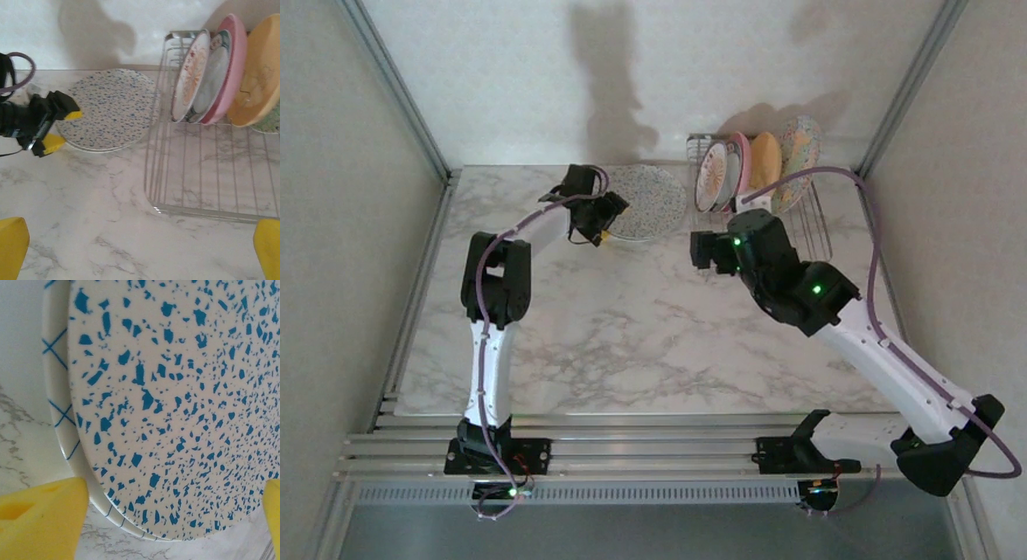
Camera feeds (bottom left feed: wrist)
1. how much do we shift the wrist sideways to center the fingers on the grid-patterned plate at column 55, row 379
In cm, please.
left: 3.9
